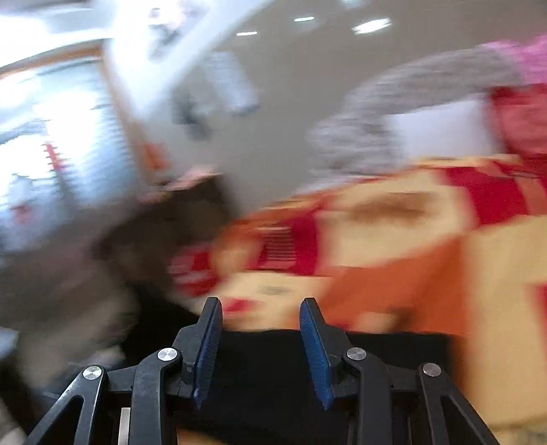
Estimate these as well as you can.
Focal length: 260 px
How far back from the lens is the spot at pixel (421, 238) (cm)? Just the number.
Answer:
32.4
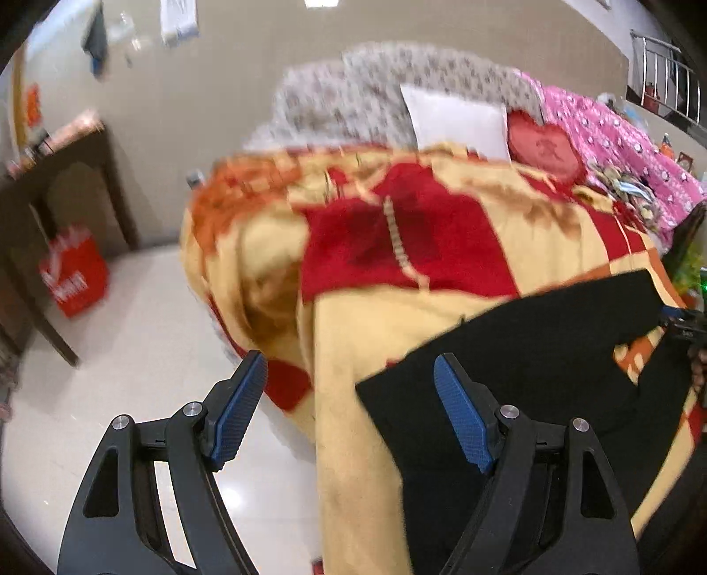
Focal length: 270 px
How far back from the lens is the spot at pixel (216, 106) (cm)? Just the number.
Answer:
88.8
